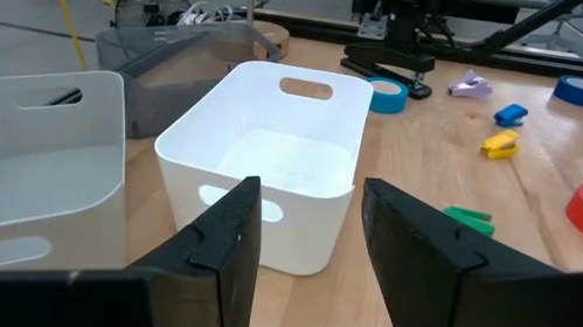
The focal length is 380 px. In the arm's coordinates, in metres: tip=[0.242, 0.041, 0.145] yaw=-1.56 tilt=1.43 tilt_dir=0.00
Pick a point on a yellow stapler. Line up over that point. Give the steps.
Yellow stapler: at (500, 147)
Spot straight below the gripper: below the picture
Error right in the picture ≈ 0.245 m
Error up in the picture ≈ 0.260 m
Picture right, in the arm's axes = (cos(yaw), sin(yaw)) = (cos(-1.56), sin(-1.56)) = (0.011, -1.000)
Picture up, in the arm's axes = (-sin(yaw), cos(yaw)) = (1.000, 0.011)
Move = error right × picture right + error up × picture up = 0.245 × (0.011, -1.000) + 0.260 × (1.000, 0.011) = (0.263, -0.242) m
Target = tip + move = (0.242, 0.041) + (0.263, -0.242) = (0.505, -0.201) m
Distance to move = √(0.263² + (-0.242)²) = 0.357 m
Lined up already (within 0.02 m)? 0.357 ≥ 0.02, so no
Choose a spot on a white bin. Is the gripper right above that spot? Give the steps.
White bin: at (272, 134)
Spot straight below the gripper: below the picture
Error right in the picture ≈ -0.002 m
Error up in the picture ≈ 0.280 m
Picture right, in the arm's axes = (cos(yaw), sin(yaw)) = (cos(-1.56), sin(-1.56)) = (0.011, -1.000)
Picture up, in the arm's axes = (-sin(yaw), cos(yaw)) = (1.000, 0.011)
Move = error right × picture right + error up × picture up = -0.002 × (0.011, -1.000) + 0.280 × (1.000, 0.011) = (0.280, 0.005) m
Target = tip + move = (0.242, 0.041) + (0.280, 0.005) = (0.522, 0.046) m
Distance to move = √(0.280² + 0.005²) = 0.280 m
Lined up (within 0.02 m)? 0.280 ≥ 0.02, so no
